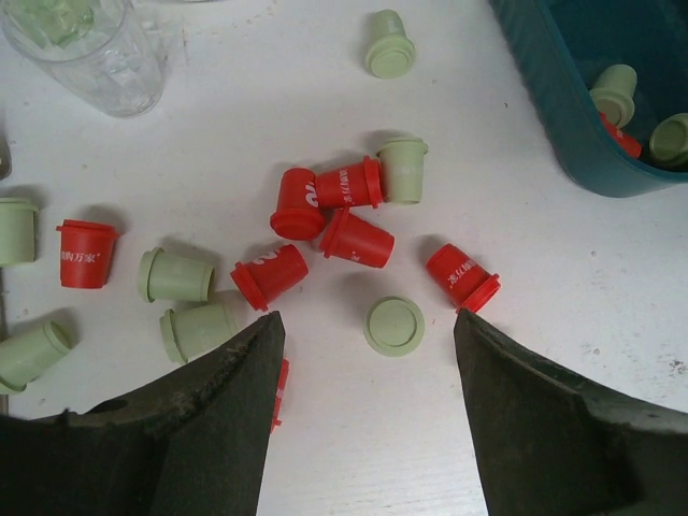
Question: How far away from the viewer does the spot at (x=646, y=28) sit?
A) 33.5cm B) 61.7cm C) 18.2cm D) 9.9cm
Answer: A) 33.5cm

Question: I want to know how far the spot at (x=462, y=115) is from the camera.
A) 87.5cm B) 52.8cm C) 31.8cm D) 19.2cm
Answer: C) 31.8cm

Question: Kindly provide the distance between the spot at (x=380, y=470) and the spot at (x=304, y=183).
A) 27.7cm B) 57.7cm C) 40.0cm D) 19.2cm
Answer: D) 19.2cm

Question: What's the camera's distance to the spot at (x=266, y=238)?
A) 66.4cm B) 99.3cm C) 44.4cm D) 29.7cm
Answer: D) 29.7cm

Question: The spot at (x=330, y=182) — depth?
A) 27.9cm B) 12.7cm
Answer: A) 27.9cm

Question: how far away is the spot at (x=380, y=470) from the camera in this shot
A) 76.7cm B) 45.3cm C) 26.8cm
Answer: C) 26.8cm

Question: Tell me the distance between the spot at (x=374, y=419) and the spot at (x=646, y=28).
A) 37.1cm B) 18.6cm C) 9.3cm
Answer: A) 37.1cm

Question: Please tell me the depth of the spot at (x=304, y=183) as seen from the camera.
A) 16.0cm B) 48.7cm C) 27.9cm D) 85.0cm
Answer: C) 27.9cm

